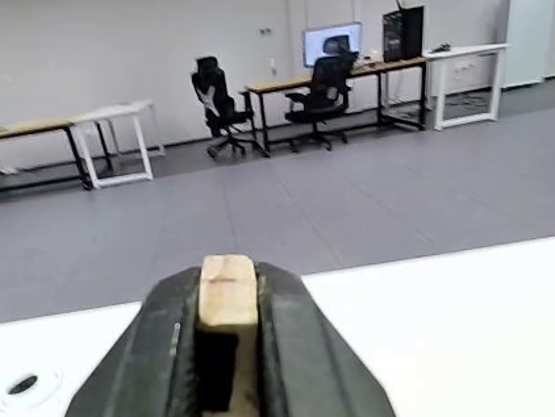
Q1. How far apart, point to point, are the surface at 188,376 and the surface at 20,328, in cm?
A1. 48 centimetres

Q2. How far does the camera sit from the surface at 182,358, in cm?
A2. 6 centimetres

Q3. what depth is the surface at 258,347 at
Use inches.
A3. 3 inches

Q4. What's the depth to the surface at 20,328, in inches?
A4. 17 inches

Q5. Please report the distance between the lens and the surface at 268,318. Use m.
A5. 0.07 metres

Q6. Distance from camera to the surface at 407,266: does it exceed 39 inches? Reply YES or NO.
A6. NO

